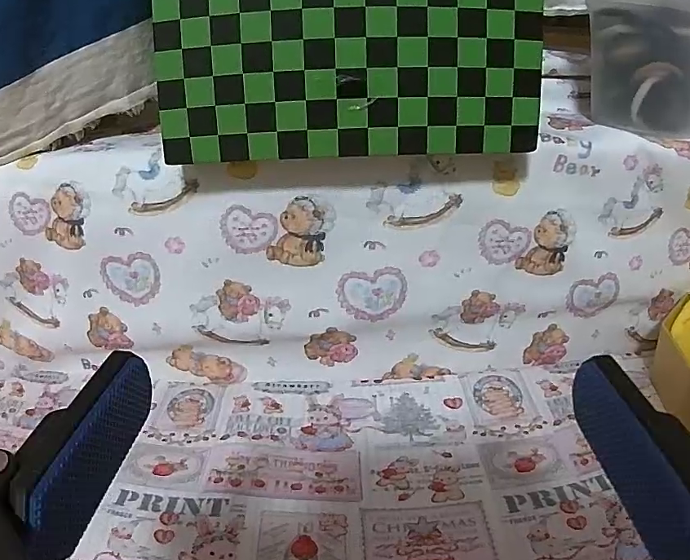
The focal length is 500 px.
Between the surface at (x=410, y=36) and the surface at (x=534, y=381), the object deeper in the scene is the surface at (x=534, y=381).
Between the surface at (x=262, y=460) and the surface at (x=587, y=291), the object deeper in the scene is the surface at (x=587, y=291).
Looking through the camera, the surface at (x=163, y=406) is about 27.3 cm away.
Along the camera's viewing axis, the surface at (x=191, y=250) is 25.1 cm out.
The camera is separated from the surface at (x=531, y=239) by 25.3 cm.
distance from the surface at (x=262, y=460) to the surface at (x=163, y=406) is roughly 7.8 cm
